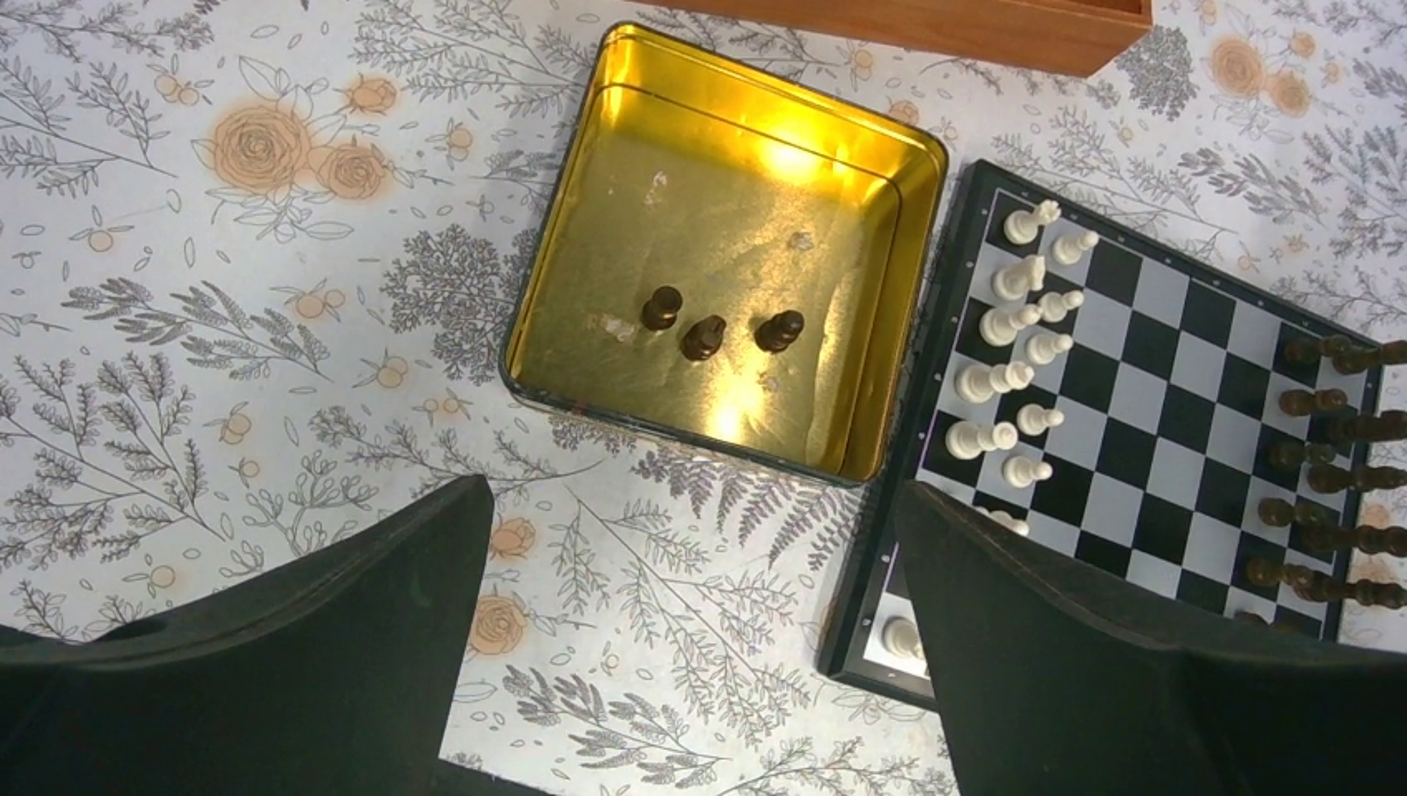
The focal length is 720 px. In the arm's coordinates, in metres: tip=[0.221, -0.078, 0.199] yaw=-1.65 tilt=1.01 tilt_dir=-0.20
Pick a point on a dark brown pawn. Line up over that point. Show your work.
Dark brown pawn: pixel (778, 332)
Going straight down, the gripper lands at: (620, 496)
Offset right in the picture ≈ 0.069 m
Offset up in the picture ≈ 0.076 m
Picture right, in the arm's axes = (cos(yaw), sin(yaw)) = (cos(-1.65), sin(-1.65)) = (-0.079, -0.997)
Picture up, in the arm's axes = (-sin(yaw), cos(yaw)) = (0.997, -0.079)
Move = offset right × picture right + offset up × picture up = 0.069 × (-0.079, -0.997) + 0.076 × (0.997, -0.079) = (0.070, -0.075) m
New position = tip + move = (0.221, -0.078) + (0.070, -0.075) = (0.291, -0.153) m
Distance to move = √(0.070² + (-0.075)²) = 0.103 m
Lined up already (within 0.02 m)? 0.103 ≥ 0.02, so no
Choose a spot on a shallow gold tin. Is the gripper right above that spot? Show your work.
Shallow gold tin: pixel (749, 191)
Going straight down, the gripper lands at: (620, 496)
Offset right in the picture ≈ 0.062 m
Offset up in the picture ≈ 0.155 m
Picture right, in the arm's axes = (cos(yaw), sin(yaw)) = (cos(-1.65), sin(-1.65)) = (-0.079, -0.997)
Picture up, in the arm's axes = (-sin(yaw), cos(yaw)) = (0.997, -0.079)
Move = offset right × picture right + offset up × picture up = 0.062 × (-0.079, -0.997) + 0.155 × (0.997, -0.079) = (0.150, -0.074) m
New position = tip + move = (0.221, -0.078) + (0.150, -0.074) = (0.371, -0.152) m
Distance to move = √(0.150² + (-0.074)²) = 0.167 m
Lined up (within 0.02 m)? 0.167 ≥ 0.02, so no
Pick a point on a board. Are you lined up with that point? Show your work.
Board: pixel (1165, 385)
Going straight down, the gripper lands at: (620, 496)
Offset right in the picture ≈ 0.293 m
Offset up in the picture ≈ 0.060 m
Picture right, in the arm's axes = (cos(yaw), sin(yaw)) = (cos(-1.65), sin(-1.65)) = (-0.079, -0.997)
Picture up, in the arm's axes = (-sin(yaw), cos(yaw)) = (0.997, -0.079)
Move = offset right × picture right + offset up × picture up = 0.293 × (-0.079, -0.997) + 0.060 × (0.997, -0.079) = (0.037, -0.297) m
New position = tip + move = (0.221, -0.078) + (0.037, -0.297) = (0.258, -0.375) m
Distance to move = √(0.037² + (-0.297)²) = 0.299 m
Lined up (within 0.02 m)? 0.299 ≥ 0.02, so no
